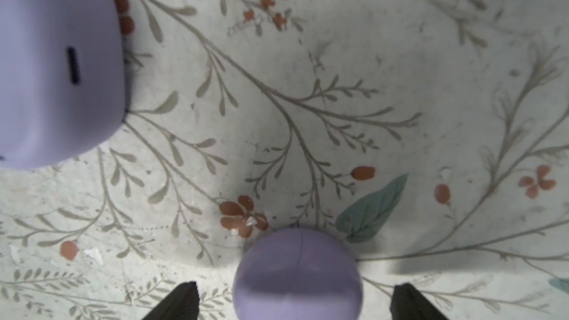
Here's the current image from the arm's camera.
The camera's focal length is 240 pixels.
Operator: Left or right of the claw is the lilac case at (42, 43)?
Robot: left
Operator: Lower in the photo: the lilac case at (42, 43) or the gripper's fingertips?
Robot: the gripper's fingertips
